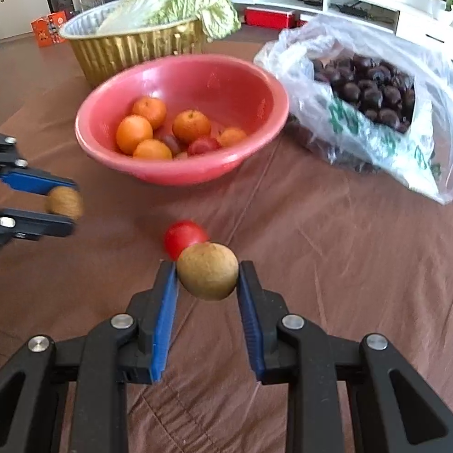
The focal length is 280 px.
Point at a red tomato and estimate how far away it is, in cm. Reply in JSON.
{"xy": [183, 234], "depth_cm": 18.5}
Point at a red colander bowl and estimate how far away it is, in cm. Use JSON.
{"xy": [236, 93], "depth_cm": 29.1}
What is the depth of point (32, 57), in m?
2.13
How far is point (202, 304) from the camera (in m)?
0.18
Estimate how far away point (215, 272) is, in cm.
10.7
